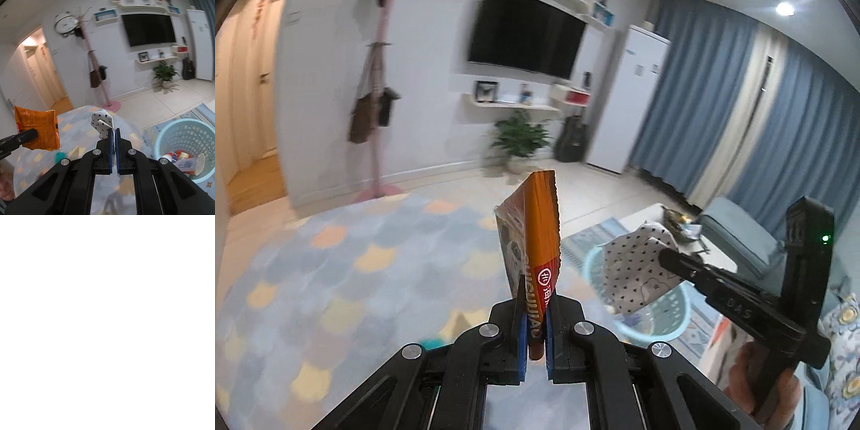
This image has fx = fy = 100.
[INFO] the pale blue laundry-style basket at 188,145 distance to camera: 0.35m.
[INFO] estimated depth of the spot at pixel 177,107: 1.27m.
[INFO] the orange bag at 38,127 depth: 0.15m.
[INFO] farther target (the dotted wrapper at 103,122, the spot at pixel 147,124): The spot at pixel 147,124.
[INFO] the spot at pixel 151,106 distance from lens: 1.47m.
